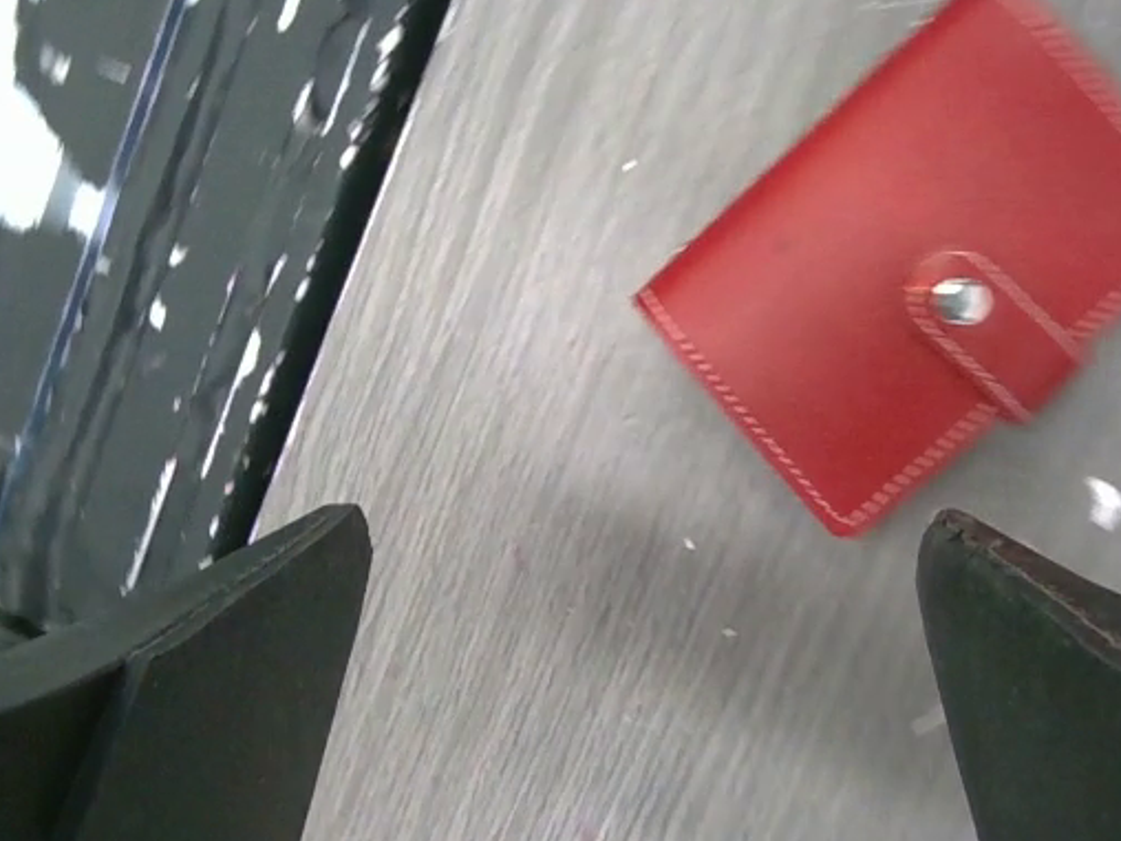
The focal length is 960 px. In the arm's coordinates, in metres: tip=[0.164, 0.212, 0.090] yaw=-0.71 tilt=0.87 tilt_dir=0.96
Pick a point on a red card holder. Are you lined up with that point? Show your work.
Red card holder: at (888, 303)
Spot straight below the gripper: (678, 488)
Gap right in the picture: about 0.046 m
Gap up in the picture: about 0.041 m
Picture right, in the arm's axes = (cos(yaw), sin(yaw)) = (cos(-0.71), sin(-0.71)) = (0.758, -0.652)
Picture up, in the arm's axes = (-sin(yaw), cos(yaw)) = (0.652, 0.758)
Move = gap right * picture right + gap up * picture up = 0.046 * (0.758, -0.652) + 0.041 * (0.652, 0.758) = (0.062, 0.001) m
New position = tip + move = (0.164, 0.212) + (0.062, 0.001) = (0.226, 0.213) m
Length of the move = sqrt(0.062^2 + 0.001^2) = 0.062 m
Lined up (within 0.02 m)? 0.062 >= 0.02, so no
